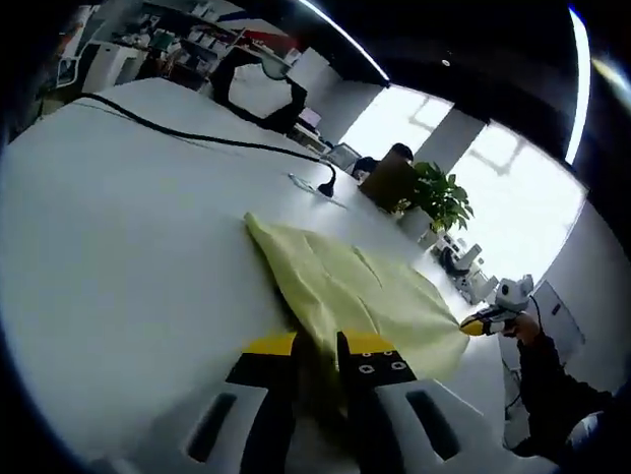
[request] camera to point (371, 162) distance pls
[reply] 1.51 m.
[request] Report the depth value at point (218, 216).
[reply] 0.17 m.
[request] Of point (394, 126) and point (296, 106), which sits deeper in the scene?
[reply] Point (394, 126).
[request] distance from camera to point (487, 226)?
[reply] 1.85 m.
